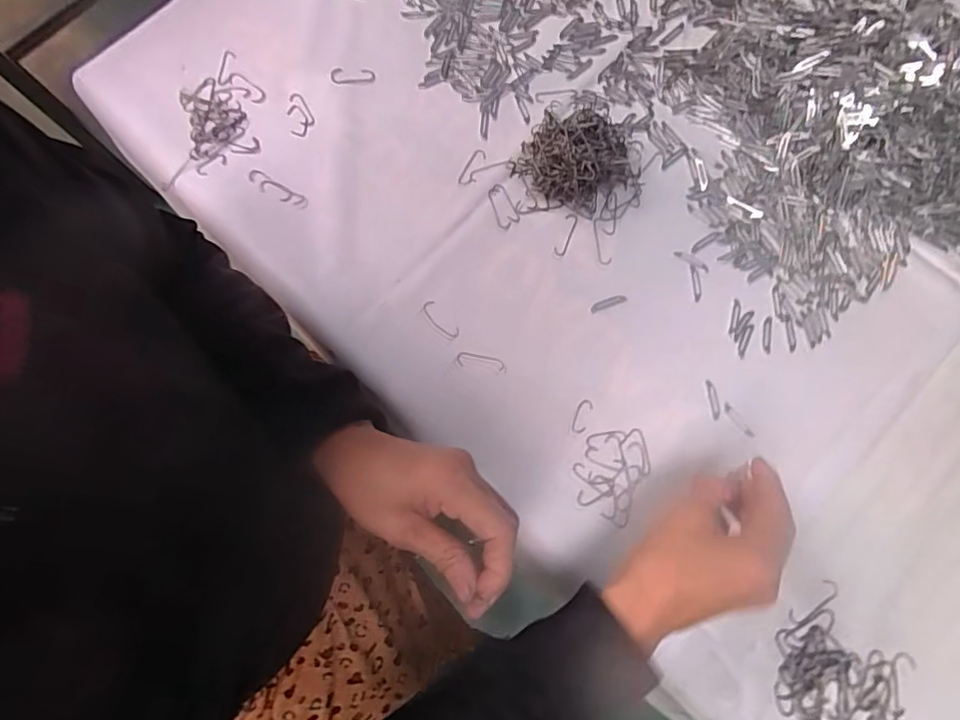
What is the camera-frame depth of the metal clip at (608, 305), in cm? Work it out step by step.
Opposite edges: (590, 309), (626, 296)
Real size parallel to the image plane ≈ 3.4 cm
Apparent size = √((626 - 590)² + (309 - 296)²) = 38 px
Focal length ≈ 560 px
Distance = focal length × real size / apparent size = 560 × 3.4 / 38 = 50.1 cm
